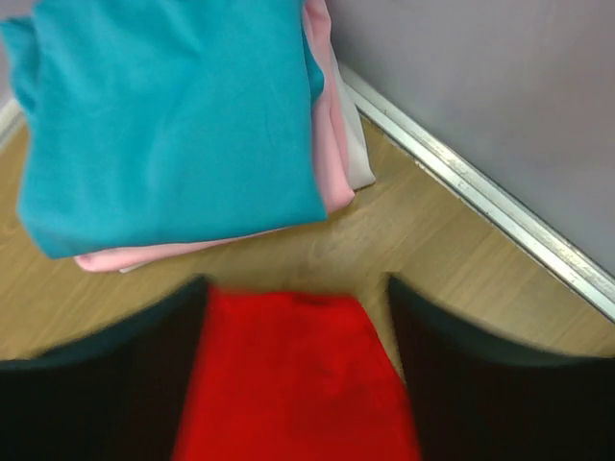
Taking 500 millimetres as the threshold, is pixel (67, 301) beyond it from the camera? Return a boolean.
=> False
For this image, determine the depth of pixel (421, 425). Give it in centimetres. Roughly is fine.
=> 10
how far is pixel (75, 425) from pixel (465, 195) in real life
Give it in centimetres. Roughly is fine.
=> 28
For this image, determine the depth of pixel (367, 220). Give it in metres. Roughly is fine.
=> 0.30
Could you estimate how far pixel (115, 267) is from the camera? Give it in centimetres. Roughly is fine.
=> 31
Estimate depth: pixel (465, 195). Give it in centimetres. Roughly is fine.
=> 29
